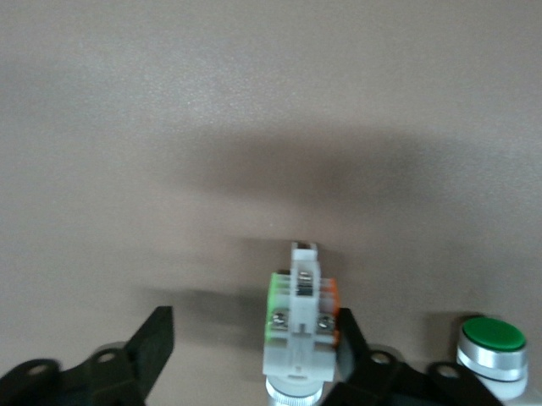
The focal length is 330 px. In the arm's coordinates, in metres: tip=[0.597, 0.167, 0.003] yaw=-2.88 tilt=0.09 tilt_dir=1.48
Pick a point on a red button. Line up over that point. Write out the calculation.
Red button: at (300, 326)
Where the gripper would land: (254, 320)
Error right in the image ≈ 0.023 m
Error up in the image ≈ 0.016 m
Image right, in the arm's axes = (cos(yaw), sin(yaw)) = (cos(-2.88), sin(-2.88)) = (-0.966, -0.259)
Image up, in the arm's axes = (-sin(yaw), cos(yaw)) = (0.259, -0.966)
Move = error right * image right + error up * image up = 0.023 * (-0.966, -0.259) + 0.016 * (0.259, -0.966) = (-0.018, -0.021) m
Goal = tip + move = (0.597, 0.167) + (-0.018, -0.021) = (0.579, 0.146) m
Length of the move = sqrt((-0.018)^2 + (-0.021)^2) = 0.028 m
Already lined up (within 0.02 m)? 0.028 >= 0.02, so no
